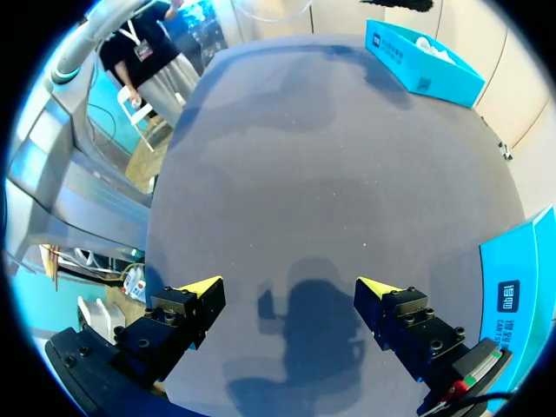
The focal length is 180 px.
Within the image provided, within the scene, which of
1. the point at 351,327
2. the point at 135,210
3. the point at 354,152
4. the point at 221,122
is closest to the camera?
the point at 351,327

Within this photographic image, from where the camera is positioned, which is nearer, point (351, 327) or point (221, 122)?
point (351, 327)

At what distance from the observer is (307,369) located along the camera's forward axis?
0.615 feet

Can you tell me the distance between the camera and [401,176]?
0.260 m

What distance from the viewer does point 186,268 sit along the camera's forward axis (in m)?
0.259

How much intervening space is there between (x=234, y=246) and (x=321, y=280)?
0.135 meters

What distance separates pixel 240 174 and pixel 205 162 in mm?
90

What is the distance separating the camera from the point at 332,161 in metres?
0.285

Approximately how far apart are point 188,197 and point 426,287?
42.8 centimetres

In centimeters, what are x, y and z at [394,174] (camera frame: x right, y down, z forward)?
(17.4, -6.6, 26.3)

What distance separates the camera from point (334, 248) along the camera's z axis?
0.789 feet

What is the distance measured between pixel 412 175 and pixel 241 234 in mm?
296

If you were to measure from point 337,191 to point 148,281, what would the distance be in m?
0.383

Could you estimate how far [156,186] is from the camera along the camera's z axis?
32.8 centimetres

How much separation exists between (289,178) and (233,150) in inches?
5.13

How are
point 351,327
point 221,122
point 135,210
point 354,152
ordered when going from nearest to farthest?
1. point 351,327
2. point 354,152
3. point 221,122
4. point 135,210

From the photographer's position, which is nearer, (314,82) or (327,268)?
(327,268)

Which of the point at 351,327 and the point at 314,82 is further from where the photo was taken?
the point at 314,82

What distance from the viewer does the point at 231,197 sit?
0.288m

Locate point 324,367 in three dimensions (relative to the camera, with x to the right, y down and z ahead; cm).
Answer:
(4.8, 21.4, 18.6)

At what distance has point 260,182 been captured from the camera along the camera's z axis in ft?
0.950

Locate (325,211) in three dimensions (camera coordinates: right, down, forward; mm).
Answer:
(50, -3, 260)

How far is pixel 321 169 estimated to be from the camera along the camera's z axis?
28.2 centimetres
